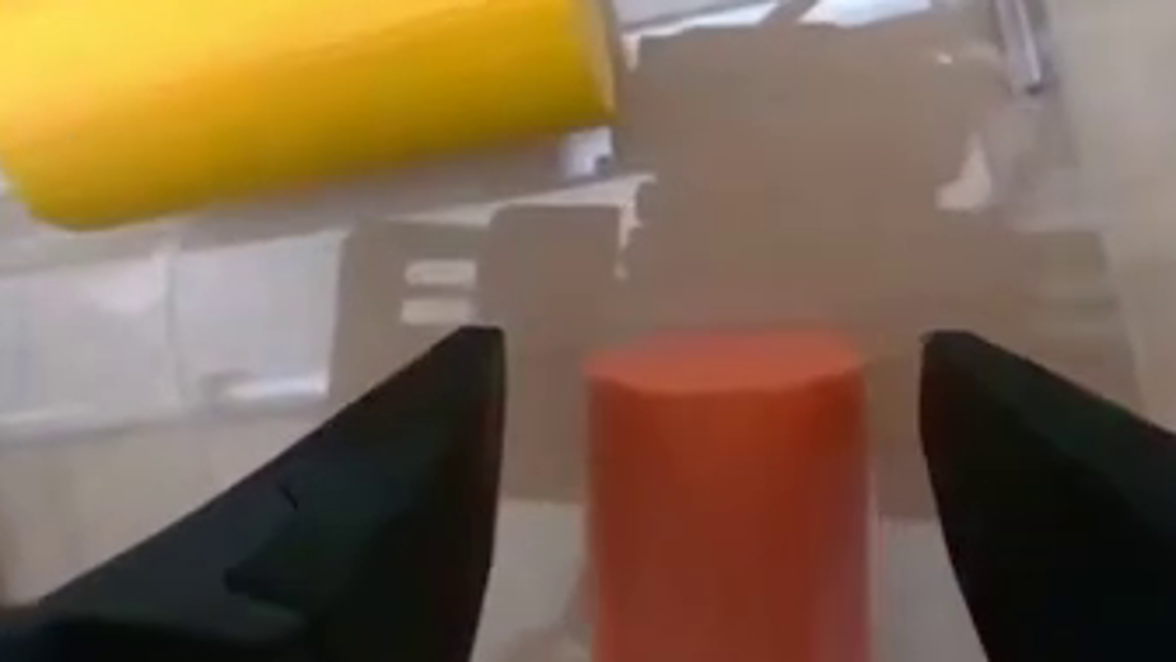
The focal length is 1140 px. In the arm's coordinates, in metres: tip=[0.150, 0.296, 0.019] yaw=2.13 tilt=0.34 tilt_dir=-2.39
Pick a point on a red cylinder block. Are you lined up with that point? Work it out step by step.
Red cylinder block: pixel (729, 579)
Going straight down, the gripper lands at: (712, 399)
Gap right in the image ≈ 0.001 m
Gap up in the image ≈ -0.015 m
Image right, in the arm's axes = (cos(yaw), sin(yaw)) = (cos(2.13), sin(2.13)) = (-0.531, 0.848)
Image up, in the arm's axes = (-sin(yaw), cos(yaw)) = (-0.848, -0.531)
Move = gap right × image right + gap up × image up = 0.001 × (-0.531, 0.848) + (-0.015) × (-0.848, -0.531) = (0.012, 0.009) m
Target = tip + move = (0.150, 0.296) + (0.012, 0.009) = (0.162, 0.305) m
Distance to move = √(0.012² + 0.009²) = 0.015 m
Lined up (within 0.02 m)? 0.015 < 0.02, so yes
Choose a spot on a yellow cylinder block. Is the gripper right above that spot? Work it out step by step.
Yellow cylinder block: pixel (288, 33)
Going straight down, the gripper lands at: (712, 399)
Gap right in the image ≈ -0.035 m
Gap up in the image ≈ 0.033 m
Image right, in the arm's axes = (cos(yaw), sin(yaw)) = (cos(2.13), sin(2.13)) = (-0.531, 0.848)
Image up, in the arm's axes = (-sin(yaw), cos(yaw)) = (-0.848, -0.531)
Move = gap right × image right + gap up × image up = -0.035 × (-0.531, 0.848) + 0.033 × (-0.848, -0.531) = (-0.009, -0.047) m
Target = tip + move = (0.150, 0.296) + (-0.009, -0.047) = (0.141, 0.249) m
Distance to move = √((-0.009)² + (-0.047)²) = 0.048 m
Lined up (within 0.02 m)? 0.048 ≥ 0.02, so no
